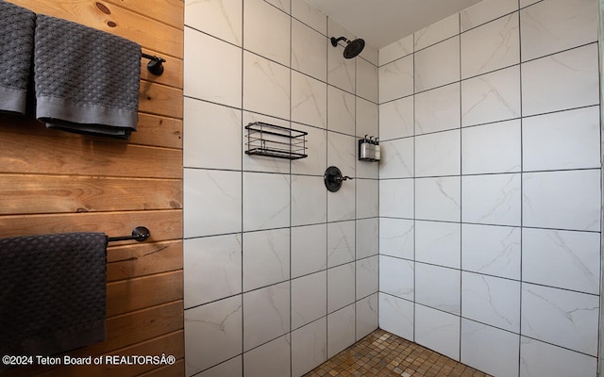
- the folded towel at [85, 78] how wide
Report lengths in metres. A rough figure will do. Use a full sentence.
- The physical width of the folded towel at [85, 78] comes out to 0.39m.
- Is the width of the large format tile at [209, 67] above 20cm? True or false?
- true
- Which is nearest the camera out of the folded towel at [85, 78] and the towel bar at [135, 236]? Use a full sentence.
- Of the two, the folded towel at [85, 78] and the towel bar at [135, 236], the one nearest the camera is the folded towel.
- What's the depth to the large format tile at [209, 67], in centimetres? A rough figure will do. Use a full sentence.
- In this image, the depth of the large format tile at [209, 67] is roughly 133cm.
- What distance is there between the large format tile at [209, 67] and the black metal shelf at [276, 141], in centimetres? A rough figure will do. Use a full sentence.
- The distance separating the large format tile at [209, 67] and the black metal shelf at [276, 141] is roughly 45cm.
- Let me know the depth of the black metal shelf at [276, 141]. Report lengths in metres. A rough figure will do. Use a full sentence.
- Seen from the camera, the black metal shelf at [276, 141] lies at a depth of 1.54m.
